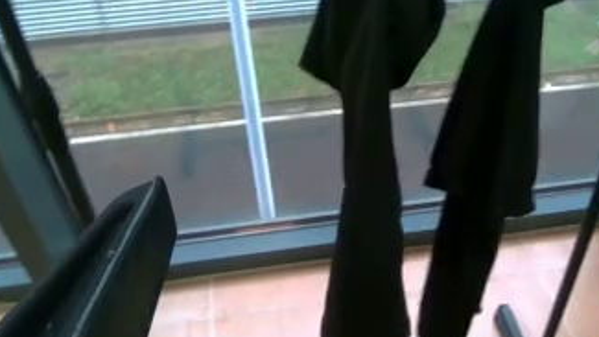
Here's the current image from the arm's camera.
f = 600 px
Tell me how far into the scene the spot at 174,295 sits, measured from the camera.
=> 1523 millimeters
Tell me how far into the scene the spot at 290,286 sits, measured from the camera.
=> 1518 millimeters
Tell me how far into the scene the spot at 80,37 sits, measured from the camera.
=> 1298 millimeters
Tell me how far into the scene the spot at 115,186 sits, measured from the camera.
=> 1528 millimeters
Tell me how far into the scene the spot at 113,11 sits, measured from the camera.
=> 1267 millimeters
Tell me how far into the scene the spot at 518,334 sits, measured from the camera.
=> 1305 millimeters
